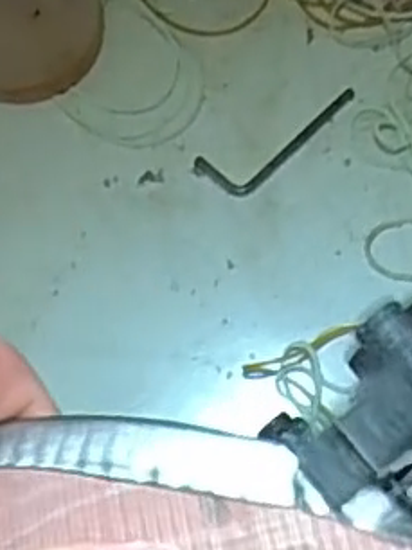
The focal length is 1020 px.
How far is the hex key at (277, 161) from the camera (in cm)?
40.8
